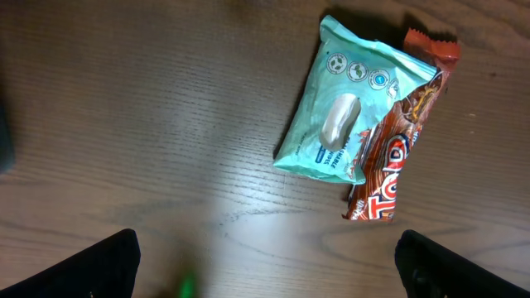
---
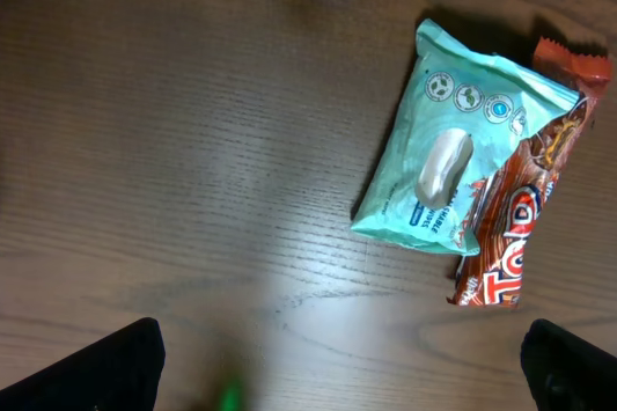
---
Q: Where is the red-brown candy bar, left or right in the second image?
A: right
